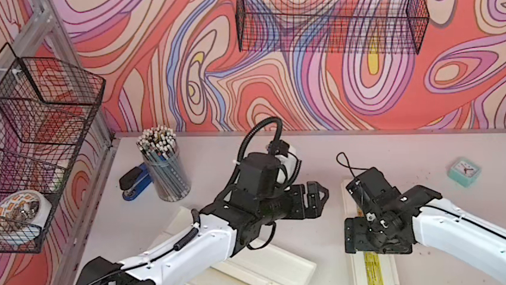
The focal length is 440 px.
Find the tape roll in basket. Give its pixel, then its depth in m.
(22, 207), 0.743 m
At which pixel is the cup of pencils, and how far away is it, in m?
(159, 145), 0.953 m
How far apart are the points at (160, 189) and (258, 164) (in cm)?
45.3
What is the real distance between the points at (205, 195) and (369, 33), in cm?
55.9
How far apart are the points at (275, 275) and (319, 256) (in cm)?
15.7
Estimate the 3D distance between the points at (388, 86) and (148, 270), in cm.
85.2
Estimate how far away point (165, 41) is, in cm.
104.8
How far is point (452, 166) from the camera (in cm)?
112.4
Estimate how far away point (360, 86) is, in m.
1.161
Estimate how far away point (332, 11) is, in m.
0.993
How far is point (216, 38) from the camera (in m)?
1.047
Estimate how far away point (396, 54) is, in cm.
109.3
